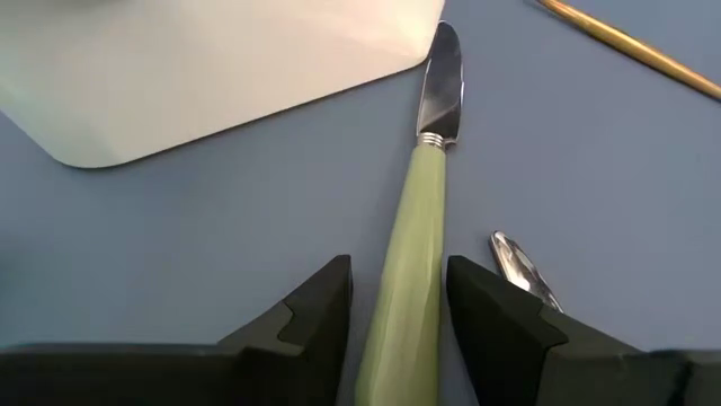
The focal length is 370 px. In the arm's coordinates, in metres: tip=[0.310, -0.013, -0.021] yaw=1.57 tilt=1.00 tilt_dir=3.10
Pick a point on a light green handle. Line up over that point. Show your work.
Light green handle: at (397, 382)
Spot straight below the gripper: (397, 270)
Error right in the image ≈ -0.004 m
Error up in the image ≈ -0.034 m
Image right, in the arm's axes = (cos(yaw), sin(yaw)) = (cos(1.57), sin(1.57)) = (0.001, 1.000)
Image up, in the arm's axes = (-sin(yaw), cos(yaw)) = (-1.000, 0.001)
Move = error right × image right + error up × image up = -0.004 × (0.001, 1.000) + (-0.034) × (-1.000, 0.001) = (0.034, -0.004) m
Goal = tip + move = (0.310, -0.013) + (0.034, -0.004) = (0.344, -0.017) m
Distance to move = √(0.034² + (-0.004)²) = 0.034 m
Lined up already (within 0.02 m)? 0.034 ≥ 0.02, so no
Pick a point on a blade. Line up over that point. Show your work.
Blade: at (442, 97)
Spot straight below the gripper: (397, 270)
Error right in the image ≈ 0.017 m
Error up in the image ≈ 0.061 m
Image right, in the arm's axes = (cos(yaw), sin(yaw)) = (cos(1.57), sin(1.57)) = (0.001, 1.000)
Image up, in the arm's axes = (-sin(yaw), cos(yaw)) = (-1.000, 0.001)
Move = error right × image right + error up × image up = 0.017 × (0.001, 1.000) + 0.061 × (-1.000, 0.001) = (-0.061, 0.017) m
Goal = tip + move = (0.310, -0.013) + (-0.061, 0.017) = (0.249, 0.004) m
Distance to move = √((-0.061)² + 0.017²) = 0.063 m
Lined up already (within 0.02 m)? 0.063 ≥ 0.02, so no
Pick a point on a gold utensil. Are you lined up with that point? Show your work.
Gold utensil: at (602, 32)
Spot straight below the gripper: (397, 270)
Error right in the image ≈ 0.101 m
Error up in the image ≈ 0.116 m
Image right, in the arm's axes = (cos(yaw), sin(yaw)) = (cos(1.57), sin(1.57)) = (0.001, 1.000)
Image up, in the arm's axes = (-sin(yaw), cos(yaw)) = (-1.000, 0.001)
Move = error right × image right + error up × image up = 0.101 × (0.001, 1.000) + 0.116 × (-1.000, 0.001) = (-0.116, 0.101) m
Goal = tip + move = (0.310, -0.013) + (-0.116, 0.101) = (0.194, 0.088) m
Distance to move = √((-0.116)² + 0.101²) = 0.154 m
Lined up (within 0.02 m)? 0.154 ≥ 0.02, so no
